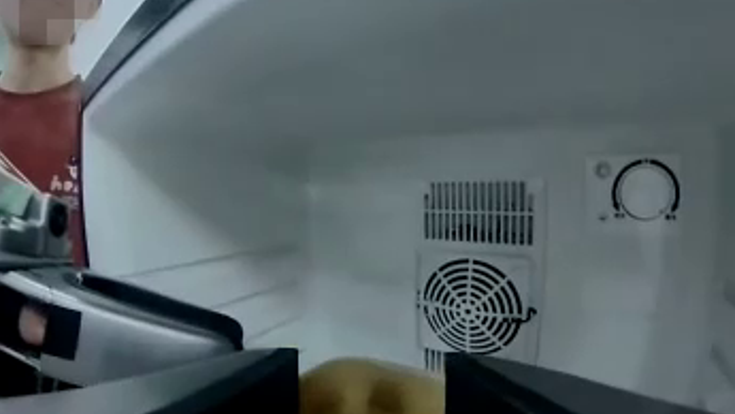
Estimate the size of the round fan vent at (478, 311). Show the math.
Actual span ≈ 8.2 cm
Opposite edges: (436, 269), (510, 343)
Span in pixels = sqrt((510 - 436)^2 + (343 - 269)^2) = 105 px
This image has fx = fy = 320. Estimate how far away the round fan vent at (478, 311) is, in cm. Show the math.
Distance from the camera = focal length * actual span / span in pixels = 320 * 8.2 / 105 = 25.0 cm
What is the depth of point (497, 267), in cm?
22.9
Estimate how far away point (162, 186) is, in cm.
21.0
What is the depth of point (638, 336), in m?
0.178
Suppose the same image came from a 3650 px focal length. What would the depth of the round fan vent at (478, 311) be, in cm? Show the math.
Distance from the camera = focal length * actual span / span in pixels = 3650 * 8.2 / 105 = 285.0 cm
